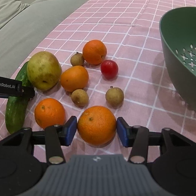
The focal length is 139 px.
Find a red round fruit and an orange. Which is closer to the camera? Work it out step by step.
Red round fruit: at (109, 69), depth ≈ 20.6 cm
Orange: at (96, 125), depth ≈ 12.6 cm
Comparison: 12.6 < 20.6
Closer to the camera: orange
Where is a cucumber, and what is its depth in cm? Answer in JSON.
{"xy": [15, 110], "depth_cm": 17.8}
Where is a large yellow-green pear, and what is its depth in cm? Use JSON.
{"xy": [43, 70], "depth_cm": 19.8}
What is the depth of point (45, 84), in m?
0.21
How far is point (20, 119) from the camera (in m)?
0.18
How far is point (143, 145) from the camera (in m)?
0.07
